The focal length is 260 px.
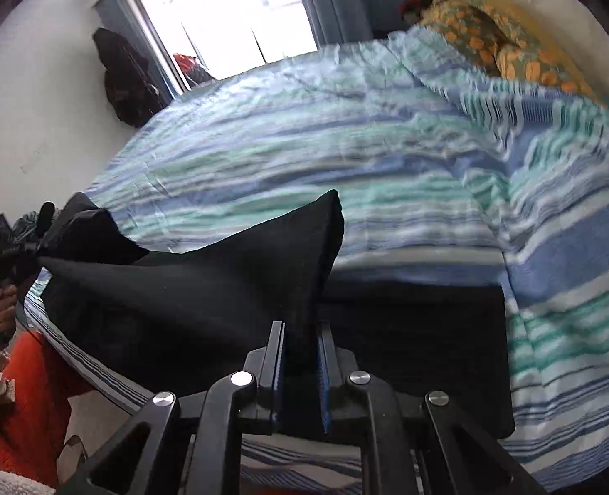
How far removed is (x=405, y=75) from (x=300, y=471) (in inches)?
34.17

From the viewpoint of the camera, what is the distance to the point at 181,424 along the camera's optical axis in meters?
0.056

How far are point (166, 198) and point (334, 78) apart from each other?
677 mm

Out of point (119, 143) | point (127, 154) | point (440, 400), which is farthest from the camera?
point (119, 143)

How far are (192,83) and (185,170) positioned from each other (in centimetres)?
303.6

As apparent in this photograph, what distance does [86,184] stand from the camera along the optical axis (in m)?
1.691

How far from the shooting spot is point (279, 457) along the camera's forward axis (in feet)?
0.504

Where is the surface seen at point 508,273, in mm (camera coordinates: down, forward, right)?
(21, 192, 201)

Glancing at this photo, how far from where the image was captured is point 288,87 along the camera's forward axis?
32.82 inches

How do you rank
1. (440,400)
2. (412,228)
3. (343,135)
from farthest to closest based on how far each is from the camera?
(343,135)
(412,228)
(440,400)

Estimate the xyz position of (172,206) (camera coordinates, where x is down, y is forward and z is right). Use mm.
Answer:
(-90, 480, -275)

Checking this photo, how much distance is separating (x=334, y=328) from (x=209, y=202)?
0.341 m

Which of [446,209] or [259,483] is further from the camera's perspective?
[446,209]

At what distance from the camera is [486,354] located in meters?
0.140

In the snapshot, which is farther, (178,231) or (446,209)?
(178,231)

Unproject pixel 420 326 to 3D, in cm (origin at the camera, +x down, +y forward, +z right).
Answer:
(6.1, 18.1, 9.2)

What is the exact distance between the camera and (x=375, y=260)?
24.2 cm

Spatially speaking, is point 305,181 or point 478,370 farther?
point 305,181

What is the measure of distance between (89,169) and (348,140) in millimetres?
2526

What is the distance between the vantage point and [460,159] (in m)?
0.309

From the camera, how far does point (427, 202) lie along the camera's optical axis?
0.270 meters

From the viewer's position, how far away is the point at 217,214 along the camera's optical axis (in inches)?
15.82

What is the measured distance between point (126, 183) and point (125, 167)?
0.777 feet
